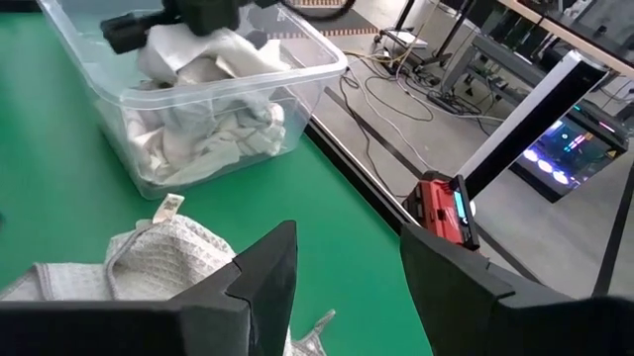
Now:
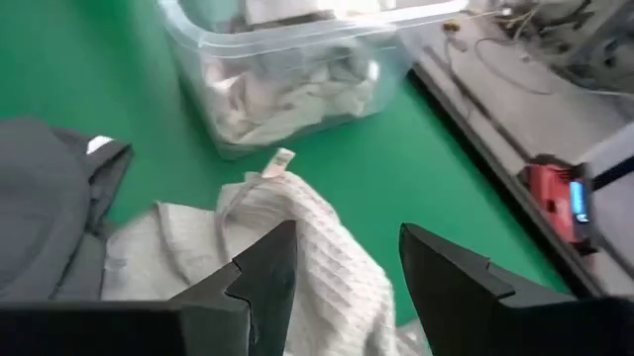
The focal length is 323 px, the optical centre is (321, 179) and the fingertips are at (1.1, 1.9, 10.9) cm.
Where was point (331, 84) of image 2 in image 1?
[240, 130]
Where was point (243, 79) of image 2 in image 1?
[160, 133]
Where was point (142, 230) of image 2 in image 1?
[19, 296]
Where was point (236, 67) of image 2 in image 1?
[154, 122]
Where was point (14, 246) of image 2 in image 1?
out of view
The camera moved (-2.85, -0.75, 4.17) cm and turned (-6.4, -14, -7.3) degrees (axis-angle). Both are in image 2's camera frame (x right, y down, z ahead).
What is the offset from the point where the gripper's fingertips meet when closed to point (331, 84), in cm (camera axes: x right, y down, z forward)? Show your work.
Match in image 1: (240, 130)
Lens distortion: small
With the camera's turn undone = (240, 130) rotated by (6.4, 14, 7.3) degrees = (329, 89)
Disparity in y = 89 - 84 = 5 px, too small to triangulate
Depth by eye: about 28.0 cm
Right of the camera = (x - centre x) * depth / focal length = (331 - 321) * 28.0 / 323 = 0.9 cm
Down from the camera = (y - centre y) * depth / focal length = (84 - 179) * 28.0 / 323 = -8.2 cm
From the fingertips = (right, down, depth) - fingertips = (0.9, -8.2, 28.0) - (1.1, 1.9, 10.9) = (-0.2, -10.1, 17.1) cm
If I closed now, would that point be between the fingertips? no
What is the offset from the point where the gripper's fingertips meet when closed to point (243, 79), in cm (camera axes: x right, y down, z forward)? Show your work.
Match in image 1: (160, 133)
Lens distortion: too large to triangulate
Depth by eye: about 23.3 cm
Right of the camera = (x - centre x) * depth / focal length = (243 - 321) * 23.3 / 323 = -5.6 cm
Down from the camera = (y - centre y) * depth / focal length = (79 - 179) * 23.3 / 323 = -7.2 cm
From the fingertips = (right, down, depth) - fingertips = (-5.6, -7.2, 23.3) - (1.1, 1.9, 10.9) = (-6.7, -9.1, 12.4) cm
If I closed now, would that point be between the fingertips? no
